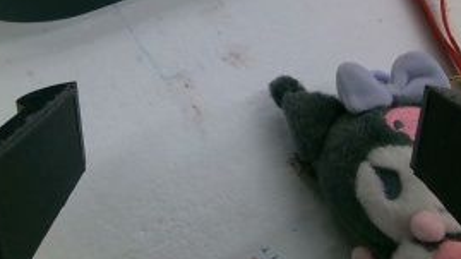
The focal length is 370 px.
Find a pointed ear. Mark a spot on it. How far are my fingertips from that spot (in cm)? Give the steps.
Where the fingertips would meet: pixel (242, 105), depth ≈ 11.4 cm
Pointed ear: pixel (364, 95), depth ≈ 15.4 cm
Ahead = object depth - fingertip depth = 15.4 - 11.4 = 4.0 cm
Right of the fingertips ≈ 5.4 cm
Down from the fingertips ≈ -0.1 cm
Distance = √(ahead² + right² + down²) = √(4.0² + 5.4² + (-0.1)²) = 6.7 cm
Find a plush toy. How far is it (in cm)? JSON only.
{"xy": [353, 127], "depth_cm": 14.9}
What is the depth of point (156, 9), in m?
0.233
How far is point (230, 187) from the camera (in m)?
0.173
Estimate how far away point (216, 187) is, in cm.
17.2
